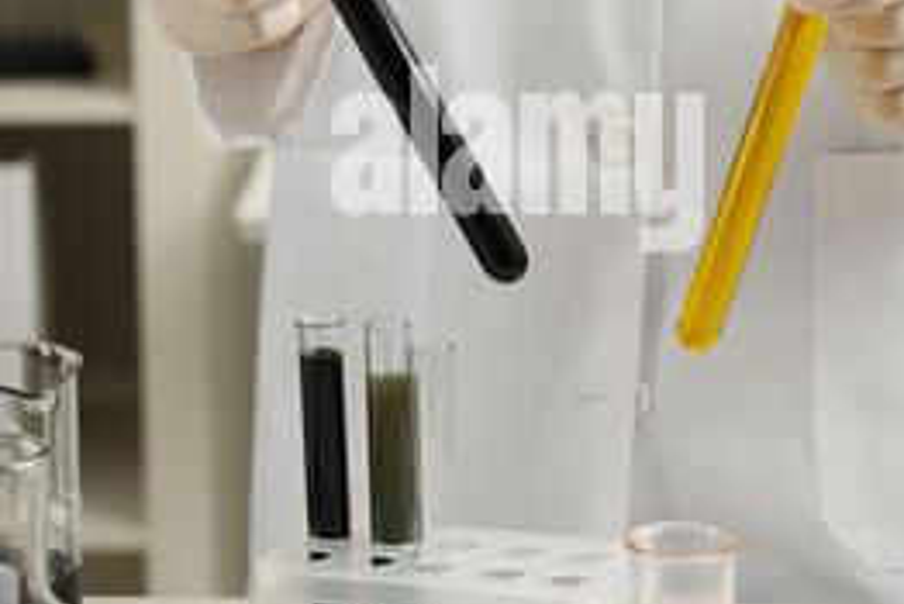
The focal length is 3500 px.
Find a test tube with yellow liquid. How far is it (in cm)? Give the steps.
Position in the image: (750, 177)
Edges: (691, 350), (809, 15)
Size in pixels = √((809 - 691)² + (350 - 15)²) = 355 px
Actual size ≈ 13.4 cm
Distance from the camera = focal length × actual size / size in pixels = 3500 × 13.4 / 355 = 132.1 cm
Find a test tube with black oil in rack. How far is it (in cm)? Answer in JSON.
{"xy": [329, 491], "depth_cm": 130.3}
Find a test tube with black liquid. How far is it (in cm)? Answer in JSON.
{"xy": [408, 91], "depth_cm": 131.3}
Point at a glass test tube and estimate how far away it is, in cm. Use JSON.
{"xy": [395, 502], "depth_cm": 129.3}
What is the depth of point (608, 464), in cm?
158.8
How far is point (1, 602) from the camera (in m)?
1.212
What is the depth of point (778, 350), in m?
1.589
